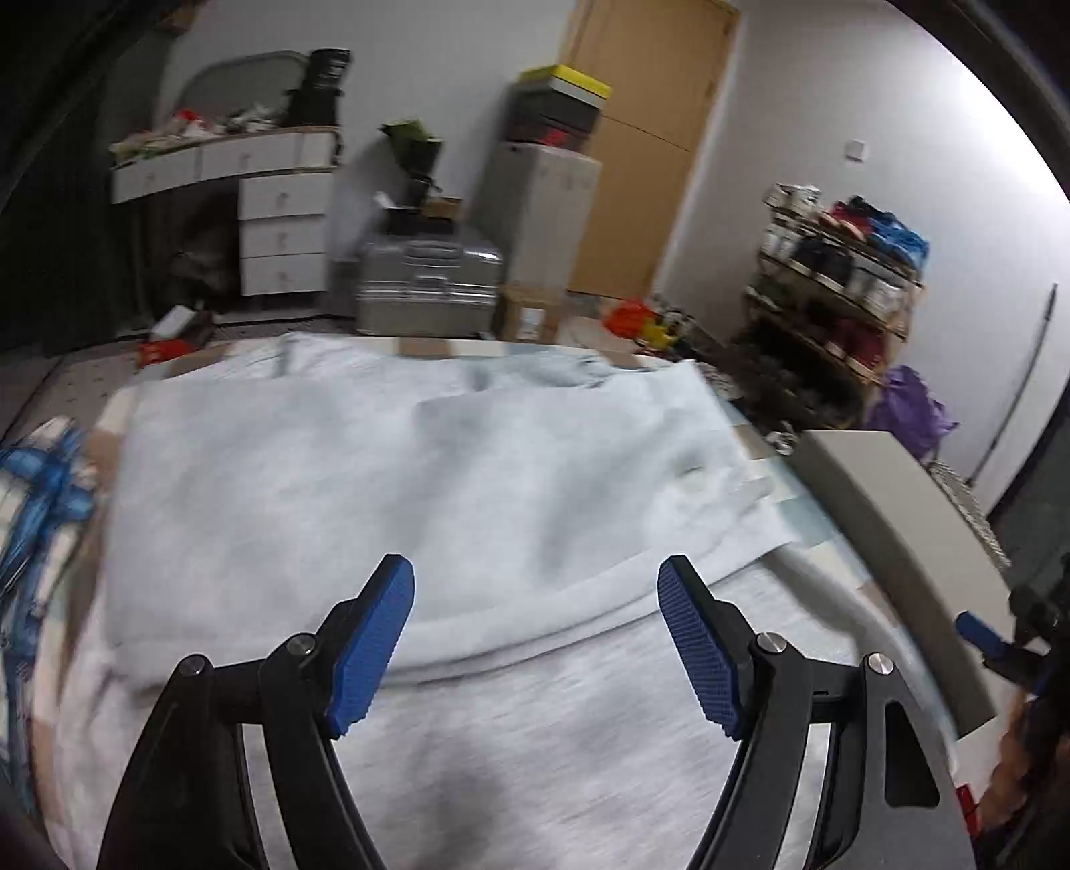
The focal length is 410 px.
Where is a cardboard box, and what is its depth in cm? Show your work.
Pixel: (529, 315)
Edges: (496, 312), (560, 319)
Size in the image = sqrt((560 - 496)**2 + (319 - 312)**2) = 64 px
Real size ~ 23.8 cm
Distance from the camera = focal length * real size / size in the image = 410 * 23.8 / 64 = 152.5 cm
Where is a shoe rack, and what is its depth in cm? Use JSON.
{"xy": [815, 351], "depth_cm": 120.9}
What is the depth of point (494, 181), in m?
1.469
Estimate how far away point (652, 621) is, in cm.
23.9
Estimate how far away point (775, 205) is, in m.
1.166
